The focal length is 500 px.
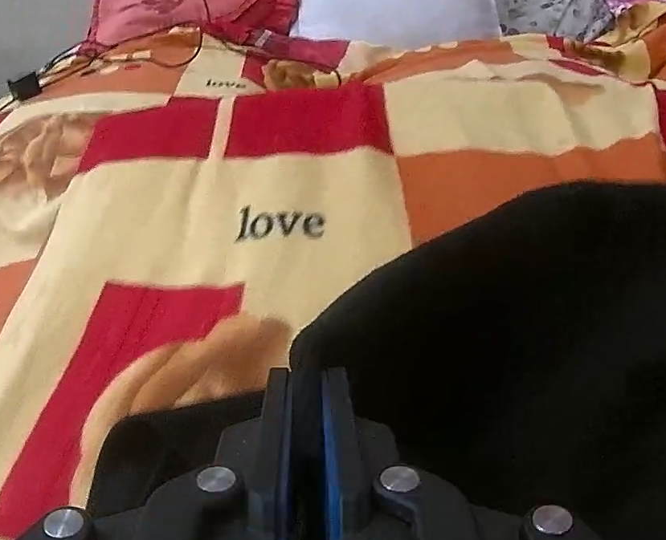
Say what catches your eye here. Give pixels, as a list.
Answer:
- dark cable (89, 51)

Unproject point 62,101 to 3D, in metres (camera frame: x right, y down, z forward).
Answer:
(-0.353, -0.220, 0.552)

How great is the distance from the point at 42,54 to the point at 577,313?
5.194 ft

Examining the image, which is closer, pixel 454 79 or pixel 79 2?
pixel 454 79

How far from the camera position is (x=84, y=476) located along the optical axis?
0.182 m

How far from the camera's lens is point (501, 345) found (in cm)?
14.2

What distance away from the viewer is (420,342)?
0.451 feet

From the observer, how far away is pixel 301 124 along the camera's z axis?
33.4 centimetres

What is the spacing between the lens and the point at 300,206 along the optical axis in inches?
11.68

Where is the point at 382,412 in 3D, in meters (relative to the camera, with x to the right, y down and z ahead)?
(0.014, 0.040, 0.134)

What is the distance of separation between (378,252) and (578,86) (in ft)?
0.747

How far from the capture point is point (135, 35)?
752mm

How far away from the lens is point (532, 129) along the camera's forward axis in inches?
12.69

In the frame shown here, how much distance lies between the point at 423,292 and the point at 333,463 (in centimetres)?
7.5

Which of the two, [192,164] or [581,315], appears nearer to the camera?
[581,315]

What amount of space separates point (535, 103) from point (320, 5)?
1.804 feet

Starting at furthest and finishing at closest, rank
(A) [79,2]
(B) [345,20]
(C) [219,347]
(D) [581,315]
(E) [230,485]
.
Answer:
(A) [79,2] > (B) [345,20] > (C) [219,347] > (D) [581,315] > (E) [230,485]

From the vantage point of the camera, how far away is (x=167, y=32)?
72.8cm
